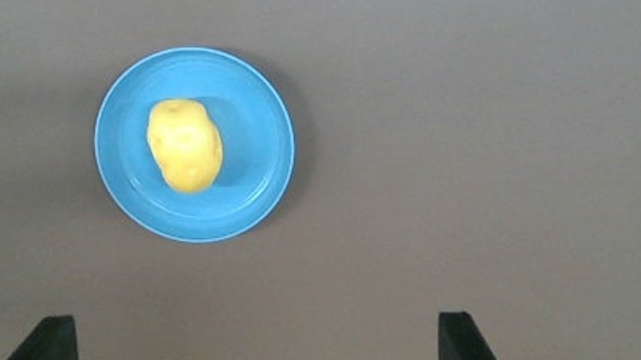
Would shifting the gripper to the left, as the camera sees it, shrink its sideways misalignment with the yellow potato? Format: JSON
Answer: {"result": "yes"}
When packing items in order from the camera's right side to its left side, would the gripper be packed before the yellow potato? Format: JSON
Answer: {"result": "yes"}
